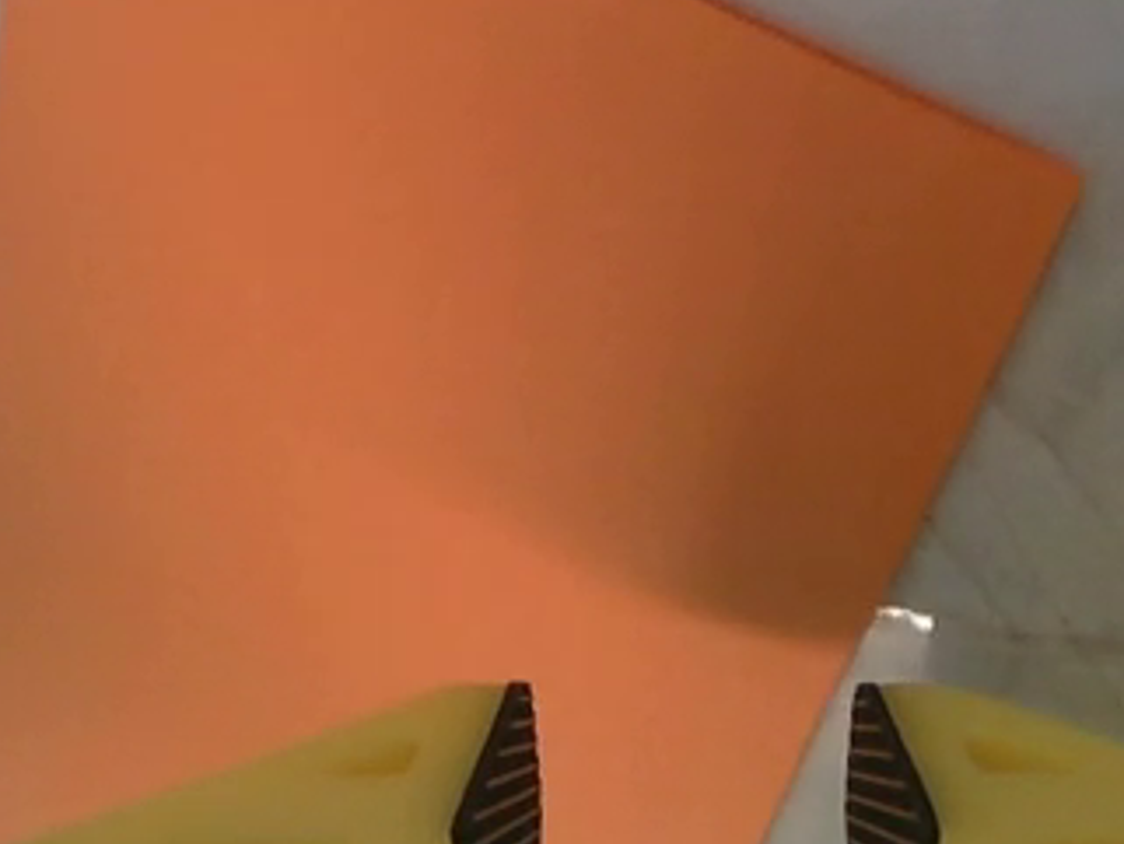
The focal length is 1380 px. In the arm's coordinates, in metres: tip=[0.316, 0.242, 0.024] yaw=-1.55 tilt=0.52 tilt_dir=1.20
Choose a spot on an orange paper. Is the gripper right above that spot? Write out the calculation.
Orange paper: at (470, 309)
Going straight down, the gripper lands at: (776, 652)
Error right in the image ≈ -0.027 m
Error up in the image ≈ 0.024 m
Image right, in the arm's axes = (cos(yaw), sin(yaw)) = (cos(-1.55), sin(-1.55)) = (0.021, -1.000)
Image up, in the arm's axes = (-sin(yaw), cos(yaw)) = (1.000, 0.021)
Move = error right * image right + error up * image up = -0.027 * (0.021, -1.000) + 0.024 * (1.000, 0.021) = (0.023, 0.028) m
Goal = tip + move = (0.316, 0.242) + (0.023, 0.028) = (0.339, 0.270) m
Length of the move = sqrt(0.023^2 + 0.028^2) = 0.036 m
Lined up (within 0.02 m)? 0.036 >= 0.02, so no
